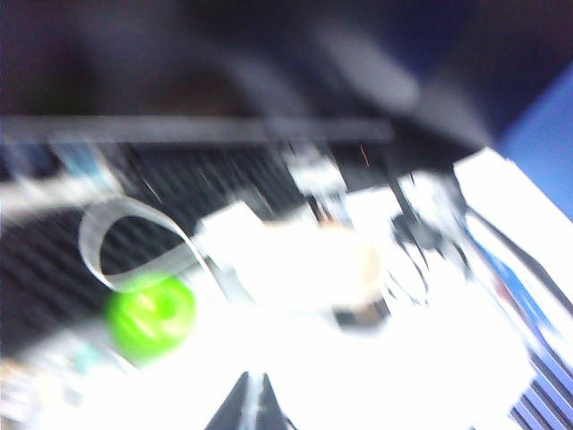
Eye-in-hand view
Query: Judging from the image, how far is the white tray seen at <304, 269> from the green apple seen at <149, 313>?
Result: Approximately 9.8 inches.
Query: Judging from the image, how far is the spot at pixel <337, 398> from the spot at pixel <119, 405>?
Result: Approximately 9.3 inches.
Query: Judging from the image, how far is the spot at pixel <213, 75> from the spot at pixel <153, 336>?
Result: Approximately 10.3 inches.
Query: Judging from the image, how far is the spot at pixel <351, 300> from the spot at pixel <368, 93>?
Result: Approximately 11.9 inches.
